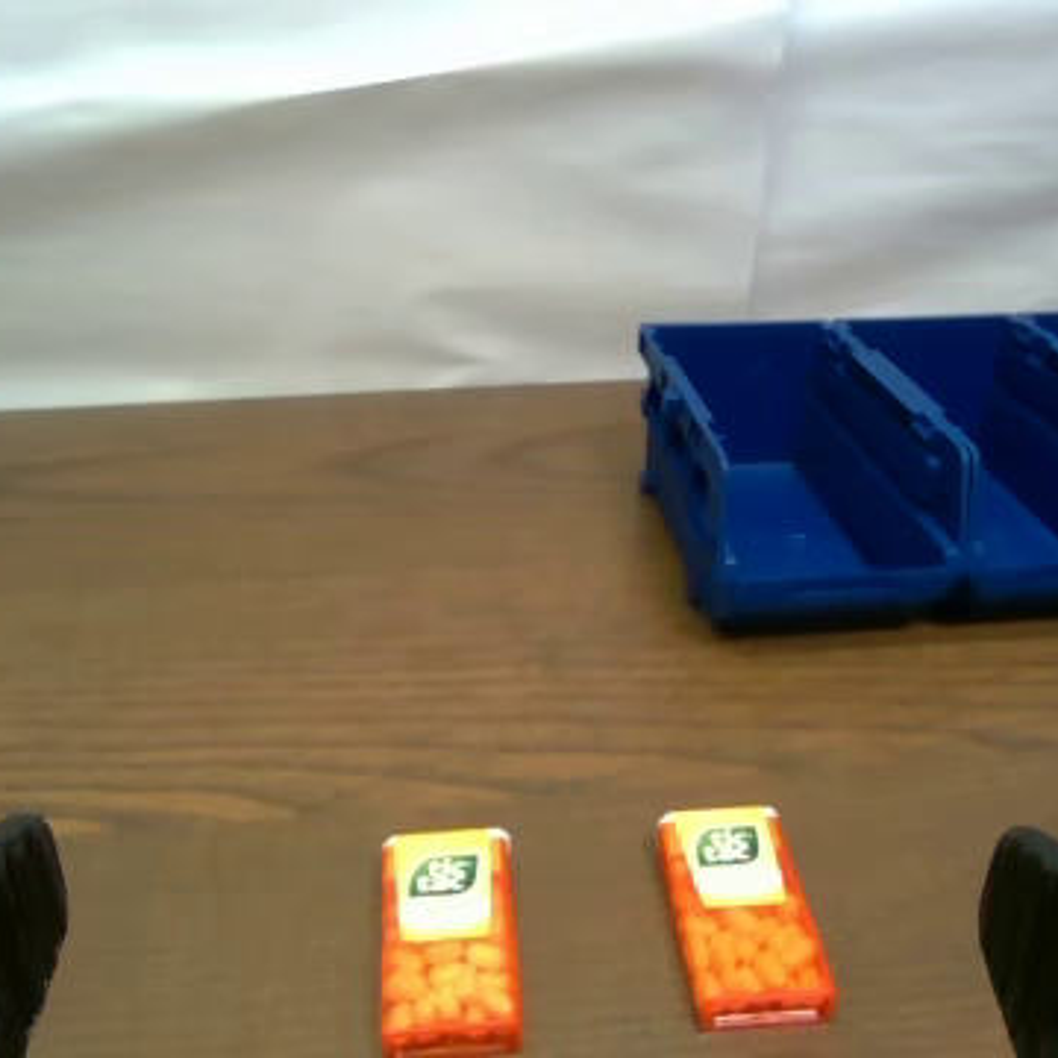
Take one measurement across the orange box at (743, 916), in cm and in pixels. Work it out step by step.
Actual span ≈ 3.8 cm
Endpoints: (677, 932), (805, 902)
Apparent span = √((805 - 677)² + (932 - 902)²) = 131 px
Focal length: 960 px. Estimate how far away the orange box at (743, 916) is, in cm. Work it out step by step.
Distance from the camera = focal length · actual span / apparent span = 960 · 3.8 / 131 = 27.8 cm
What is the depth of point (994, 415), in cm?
49.7
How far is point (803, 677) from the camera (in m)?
0.374
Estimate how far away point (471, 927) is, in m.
0.267
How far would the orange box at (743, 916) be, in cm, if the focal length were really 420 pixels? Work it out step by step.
Distance from the camera = focal length · actual span / apparent span = 420 · 3.8 / 131 = 12.2 cm
